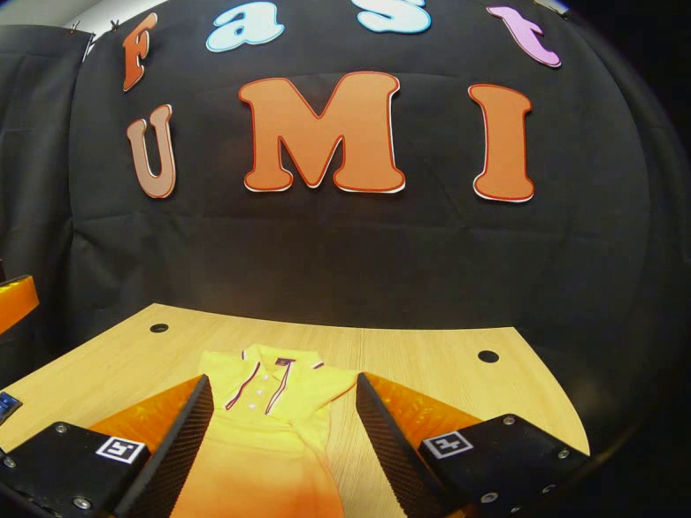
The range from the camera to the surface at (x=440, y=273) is sixty-five centimetres.
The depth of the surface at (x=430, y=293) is sixty-seven centimetres.
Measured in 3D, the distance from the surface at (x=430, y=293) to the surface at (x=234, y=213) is fifty-two centimetres.
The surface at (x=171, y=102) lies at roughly fifty-three centimetres from the camera.
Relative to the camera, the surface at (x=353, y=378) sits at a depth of forty-nine centimetres.
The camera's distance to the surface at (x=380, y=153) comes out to fifty-five centimetres.
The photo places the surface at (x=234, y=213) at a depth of sixty-three centimetres.
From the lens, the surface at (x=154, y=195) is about sixty-three centimetres away.
